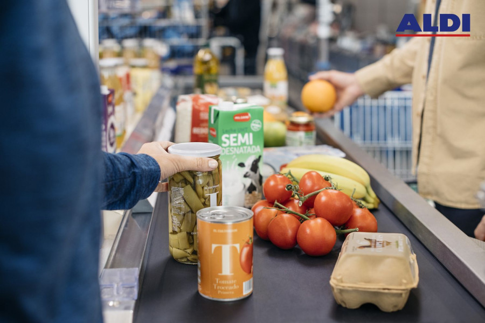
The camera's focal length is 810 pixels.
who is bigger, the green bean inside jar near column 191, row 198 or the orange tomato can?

the green bean inside jar

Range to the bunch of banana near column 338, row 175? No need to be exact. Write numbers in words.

five feet

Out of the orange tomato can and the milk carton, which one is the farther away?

the milk carton

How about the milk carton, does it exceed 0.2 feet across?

yes

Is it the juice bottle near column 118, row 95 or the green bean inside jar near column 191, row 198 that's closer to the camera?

the green bean inside jar

